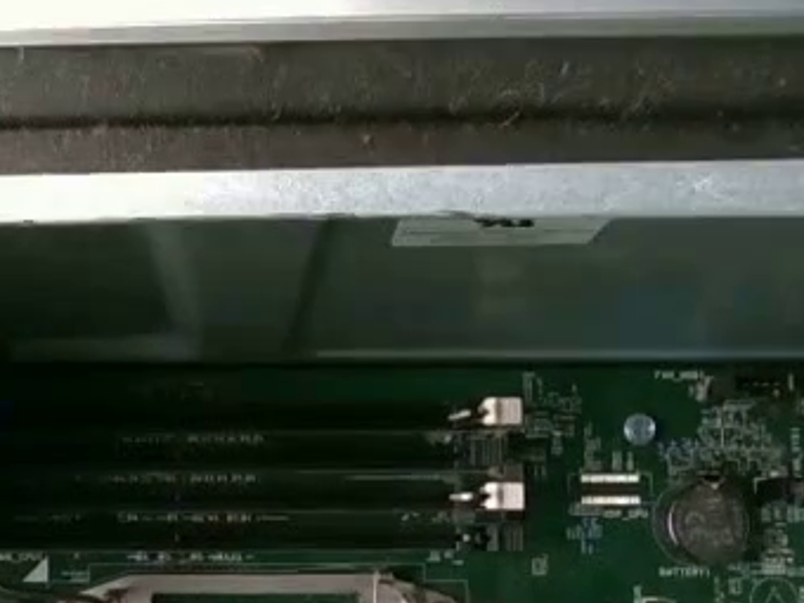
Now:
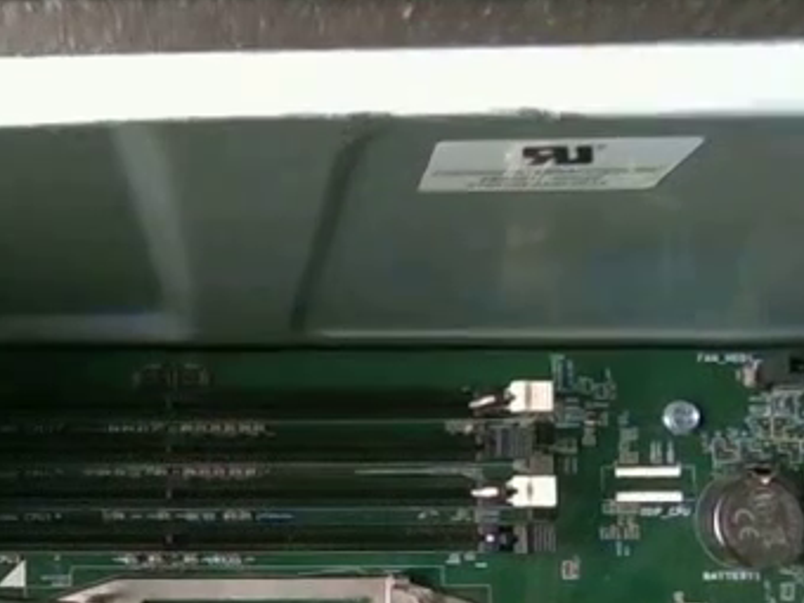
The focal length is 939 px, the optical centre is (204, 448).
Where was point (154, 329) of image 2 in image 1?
[164, 351]
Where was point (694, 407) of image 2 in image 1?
[651, 420]
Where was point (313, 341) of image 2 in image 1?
[306, 360]
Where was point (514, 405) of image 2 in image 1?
[487, 419]
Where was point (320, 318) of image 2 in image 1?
[312, 341]
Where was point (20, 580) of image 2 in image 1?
[43, 576]
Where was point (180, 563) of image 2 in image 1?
[187, 561]
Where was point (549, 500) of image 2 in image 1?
[518, 503]
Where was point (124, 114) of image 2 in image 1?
[151, 213]
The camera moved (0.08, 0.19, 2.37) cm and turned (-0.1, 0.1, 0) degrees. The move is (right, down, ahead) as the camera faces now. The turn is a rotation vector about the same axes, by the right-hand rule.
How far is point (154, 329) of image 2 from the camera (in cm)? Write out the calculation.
Match in image 1: (164, 351)
Lens distortion: small
Without the rotation = (164, 351) rotated by (0.1, -0.1, 0) degrees = (162, 349)
Parallax in y = 349 - 329 = 20 px
Pixels from centre = 349 - 448 = -99 px
Depth = (focal length × move down - pixels from centre × move ahead) / parallax = (939 × 0.19 - (-99) × 2.37) / 20 = (178.41 - (-234.63)) / 20 = 413.04 / 20 = 20.7 cm
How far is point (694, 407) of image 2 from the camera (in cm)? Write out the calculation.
Match in image 1: (651, 420)
Lens distortion: small
Without the rotation = (651, 420) rotated by (0.1, -0.1, 0) degrees = (649, 418)
Parallax in x = 649 - 694 = -45 px
Pixels from centre = 649 - 204 = 445 px
Depth = (focal length × move right - pixels from centre × move ahead) / parallax = (939 × 0.08 - 445 × 2.37) / (-45) = (75.12 - 1054.65) / (-45) = -979.53 / (-45) = 21.8 cm
